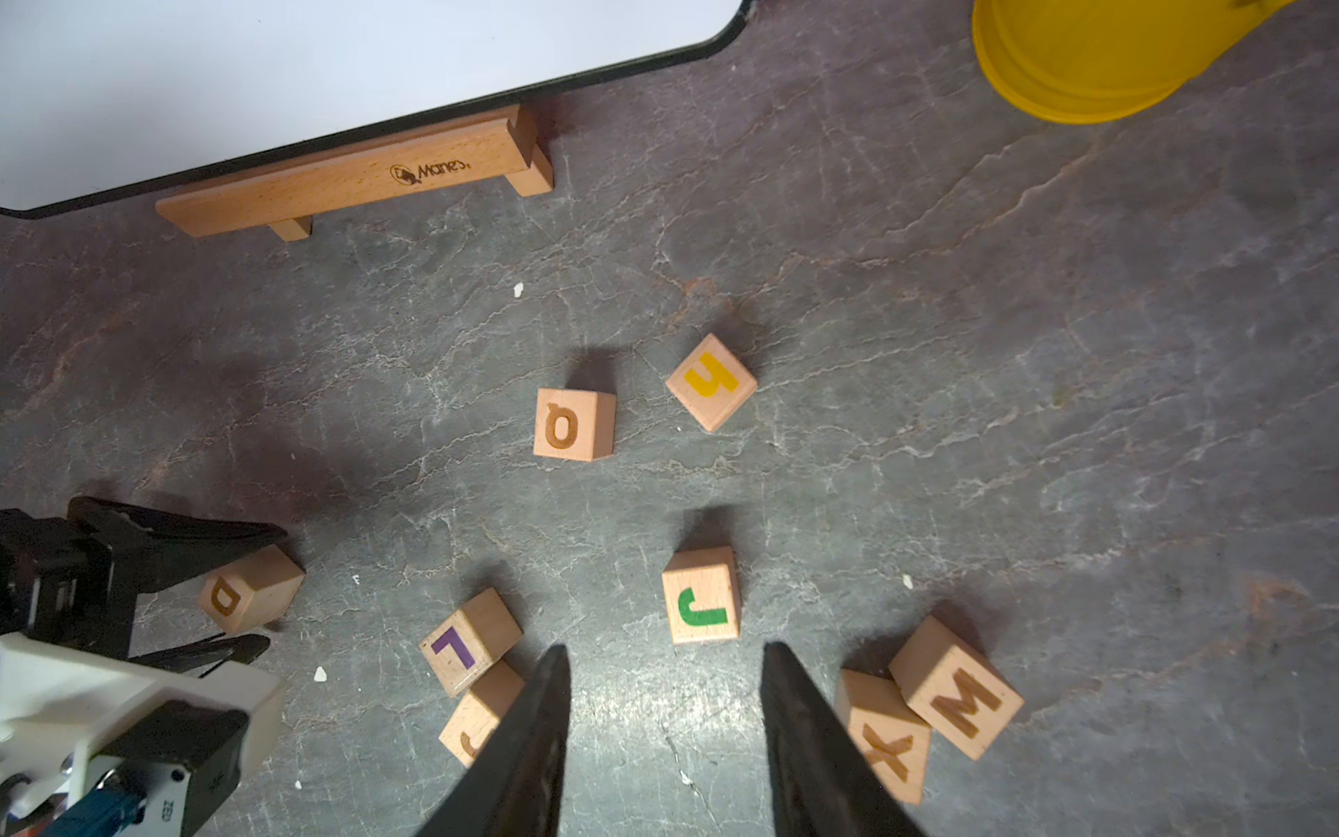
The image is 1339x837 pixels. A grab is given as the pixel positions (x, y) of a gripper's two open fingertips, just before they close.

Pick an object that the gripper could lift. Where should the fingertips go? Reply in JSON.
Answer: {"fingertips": [[584, 356], [586, 491]]}

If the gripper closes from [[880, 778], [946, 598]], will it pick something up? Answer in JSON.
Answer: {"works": true}

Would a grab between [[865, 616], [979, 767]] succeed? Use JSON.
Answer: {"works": true}

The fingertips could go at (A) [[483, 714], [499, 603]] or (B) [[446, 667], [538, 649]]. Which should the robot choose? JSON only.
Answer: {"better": "B", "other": "too_narrow"}

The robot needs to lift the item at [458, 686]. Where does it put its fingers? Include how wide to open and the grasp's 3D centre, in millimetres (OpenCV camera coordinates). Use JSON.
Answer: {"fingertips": [[486, 568], [489, 751]], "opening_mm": 89, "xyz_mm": [-91, 122, 247]}

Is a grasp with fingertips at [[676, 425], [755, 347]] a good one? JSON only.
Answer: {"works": true}

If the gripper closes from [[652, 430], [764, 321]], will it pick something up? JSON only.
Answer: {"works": true}

